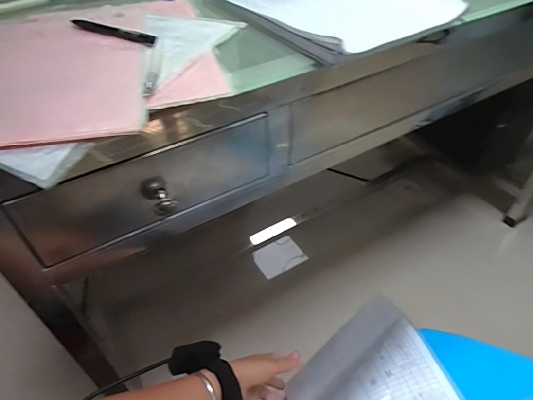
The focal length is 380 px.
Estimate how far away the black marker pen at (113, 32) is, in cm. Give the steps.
Edge pixels: (70, 20), (155, 42)
Real size across the line of sight ~ 10.0 cm
Size in pixels = sqrt((155 - 70)**2 + (42 - 20)**2) = 88 px
Depth = focal length * real size / size in pixels = 380 * 10.0 / 88 = 43.2 cm
